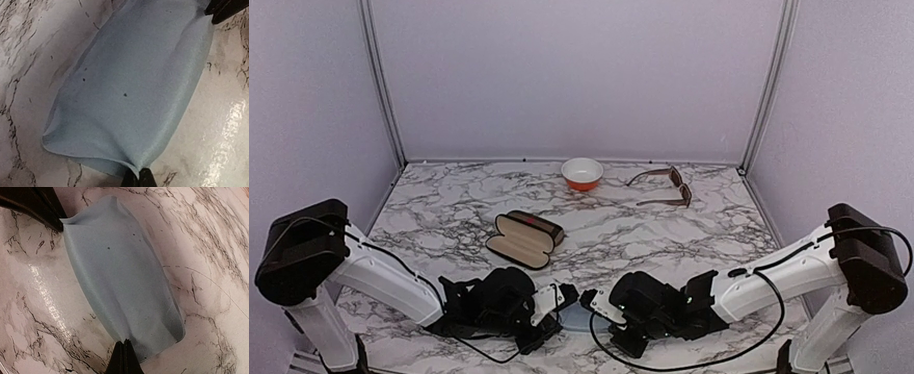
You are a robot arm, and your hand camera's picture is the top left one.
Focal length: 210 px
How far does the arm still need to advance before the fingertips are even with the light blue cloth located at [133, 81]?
3.6 centimeters
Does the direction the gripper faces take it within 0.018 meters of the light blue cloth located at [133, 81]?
no
